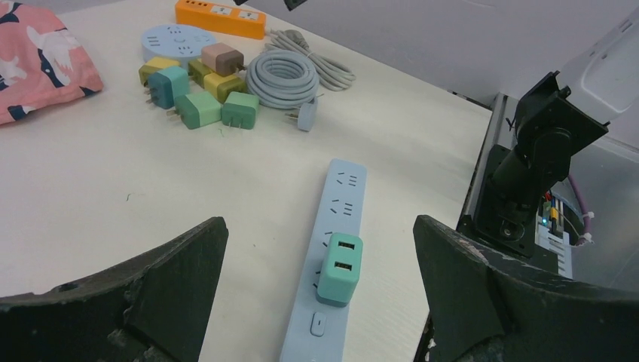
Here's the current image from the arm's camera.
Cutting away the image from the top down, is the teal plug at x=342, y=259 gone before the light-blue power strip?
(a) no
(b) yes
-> (b) yes
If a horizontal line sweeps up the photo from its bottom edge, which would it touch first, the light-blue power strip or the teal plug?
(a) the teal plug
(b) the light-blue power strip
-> (b) the light-blue power strip
